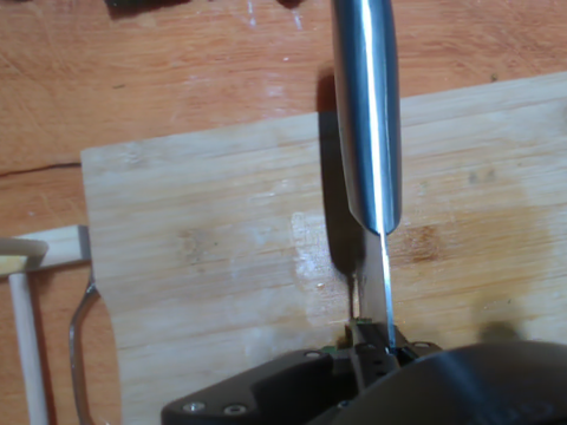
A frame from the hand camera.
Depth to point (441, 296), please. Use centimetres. 28.0 centimetres
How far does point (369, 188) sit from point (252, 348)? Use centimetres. 13.6 centimetres
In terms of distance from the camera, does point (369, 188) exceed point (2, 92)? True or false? False
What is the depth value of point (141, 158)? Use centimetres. 29.6 centimetres
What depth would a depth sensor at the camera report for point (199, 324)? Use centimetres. 28.6 centimetres
